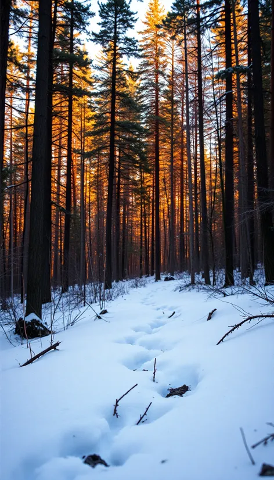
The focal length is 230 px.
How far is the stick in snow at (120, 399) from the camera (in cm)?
167.9
